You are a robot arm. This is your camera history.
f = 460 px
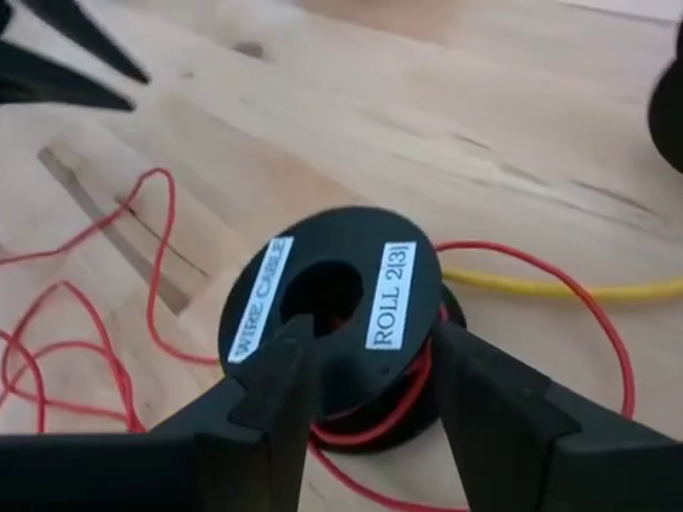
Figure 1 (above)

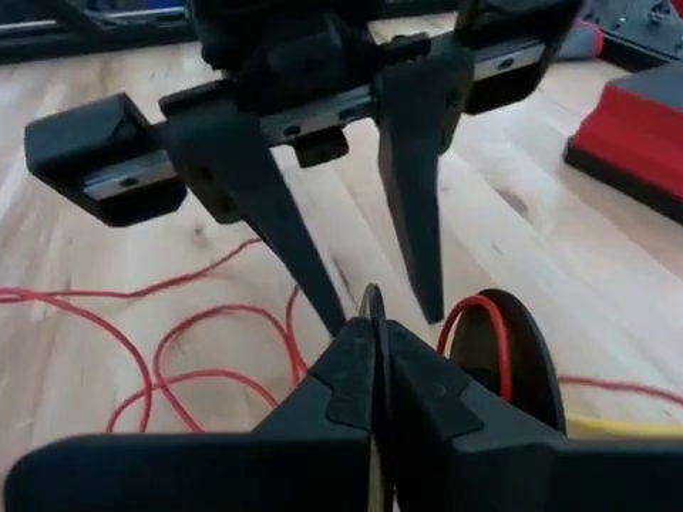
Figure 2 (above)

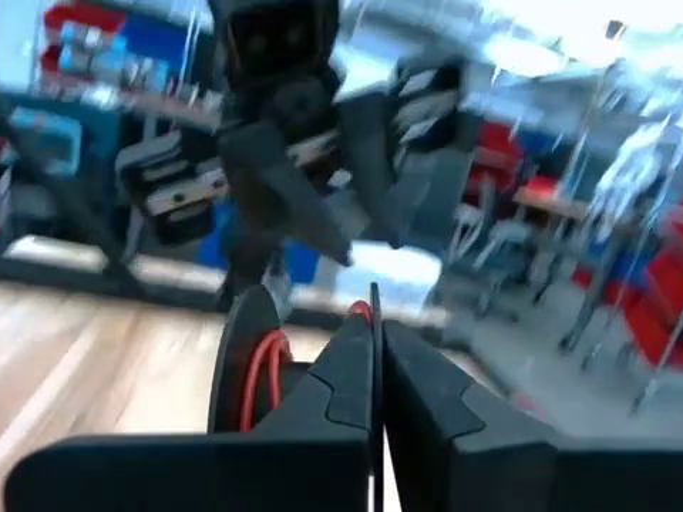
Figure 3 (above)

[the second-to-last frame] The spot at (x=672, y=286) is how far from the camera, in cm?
~22.5cm
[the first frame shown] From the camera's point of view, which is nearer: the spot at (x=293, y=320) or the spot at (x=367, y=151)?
The spot at (x=293, y=320)
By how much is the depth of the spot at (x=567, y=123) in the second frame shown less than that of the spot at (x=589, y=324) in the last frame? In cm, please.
297.0cm
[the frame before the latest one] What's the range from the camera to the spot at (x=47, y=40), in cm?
~50.2cm
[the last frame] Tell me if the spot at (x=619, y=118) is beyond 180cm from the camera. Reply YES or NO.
YES
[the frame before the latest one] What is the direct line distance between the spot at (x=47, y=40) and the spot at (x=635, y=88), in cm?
~56.8cm
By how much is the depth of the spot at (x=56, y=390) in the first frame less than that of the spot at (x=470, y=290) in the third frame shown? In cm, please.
365.8cm
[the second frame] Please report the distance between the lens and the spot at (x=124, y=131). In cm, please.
~14.0cm
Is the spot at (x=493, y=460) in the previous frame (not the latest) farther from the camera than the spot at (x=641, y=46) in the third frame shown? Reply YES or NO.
NO
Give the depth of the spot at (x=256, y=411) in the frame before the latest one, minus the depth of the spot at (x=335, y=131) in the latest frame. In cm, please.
-5.9cm
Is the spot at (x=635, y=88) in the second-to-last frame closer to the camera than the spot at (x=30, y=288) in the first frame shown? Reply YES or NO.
NO
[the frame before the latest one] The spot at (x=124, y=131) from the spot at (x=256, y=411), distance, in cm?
~11.2cm
